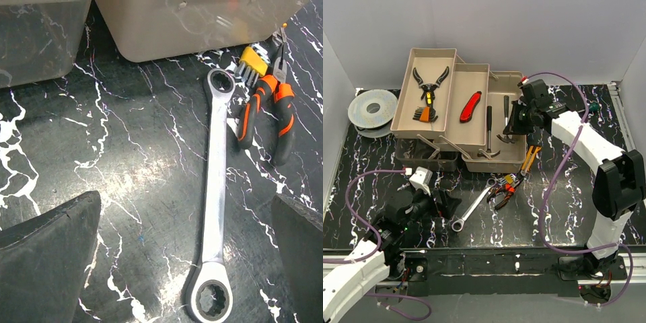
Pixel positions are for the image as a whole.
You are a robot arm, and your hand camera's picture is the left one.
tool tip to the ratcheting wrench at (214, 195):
0.106 m
